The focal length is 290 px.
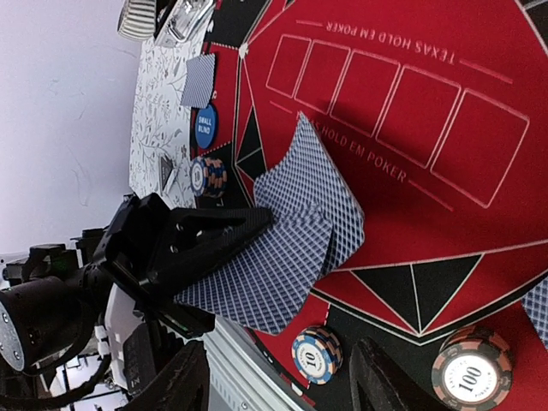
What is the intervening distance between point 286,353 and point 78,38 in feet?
2.503

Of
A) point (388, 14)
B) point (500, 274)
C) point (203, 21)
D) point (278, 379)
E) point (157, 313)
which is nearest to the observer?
point (500, 274)

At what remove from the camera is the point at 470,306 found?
11.5 cm

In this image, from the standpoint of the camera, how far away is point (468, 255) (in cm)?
11.7

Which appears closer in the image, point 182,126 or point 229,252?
point 229,252

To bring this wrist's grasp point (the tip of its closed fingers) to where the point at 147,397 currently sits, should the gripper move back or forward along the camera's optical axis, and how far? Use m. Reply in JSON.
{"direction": "back", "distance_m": 0.036}

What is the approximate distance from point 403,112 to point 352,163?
4.4 cm

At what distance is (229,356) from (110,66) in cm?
68.5

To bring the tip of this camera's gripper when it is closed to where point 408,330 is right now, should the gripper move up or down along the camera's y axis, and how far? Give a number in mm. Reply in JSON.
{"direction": "down", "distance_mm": 19}

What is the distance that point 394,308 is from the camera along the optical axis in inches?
5.88

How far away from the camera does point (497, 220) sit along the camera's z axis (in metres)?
0.105

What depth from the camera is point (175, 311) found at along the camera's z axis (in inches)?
6.84

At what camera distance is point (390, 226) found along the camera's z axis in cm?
15.1

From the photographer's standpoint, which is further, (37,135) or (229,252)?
(37,135)

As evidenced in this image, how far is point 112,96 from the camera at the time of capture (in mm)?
617

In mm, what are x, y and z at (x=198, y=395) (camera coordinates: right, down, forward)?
(-27, 66, 83)

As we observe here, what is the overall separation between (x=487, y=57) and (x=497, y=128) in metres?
0.034

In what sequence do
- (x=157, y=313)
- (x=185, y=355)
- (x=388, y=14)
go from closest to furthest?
(x=185, y=355) < (x=388, y=14) < (x=157, y=313)

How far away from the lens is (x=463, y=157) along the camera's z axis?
0.116 m

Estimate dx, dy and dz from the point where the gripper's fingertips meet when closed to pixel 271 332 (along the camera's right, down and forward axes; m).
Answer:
(-0.003, -0.002, 0.013)

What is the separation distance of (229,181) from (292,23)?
15.3 cm

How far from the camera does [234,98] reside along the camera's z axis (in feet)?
0.855

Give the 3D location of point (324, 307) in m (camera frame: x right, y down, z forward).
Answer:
(0.034, 0.072, 0.191)

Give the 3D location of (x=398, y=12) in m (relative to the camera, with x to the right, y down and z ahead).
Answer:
(0.069, -0.108, 0.130)

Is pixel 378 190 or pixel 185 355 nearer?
pixel 185 355

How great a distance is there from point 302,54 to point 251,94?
0.066 m

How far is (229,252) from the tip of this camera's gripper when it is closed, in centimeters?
8.1
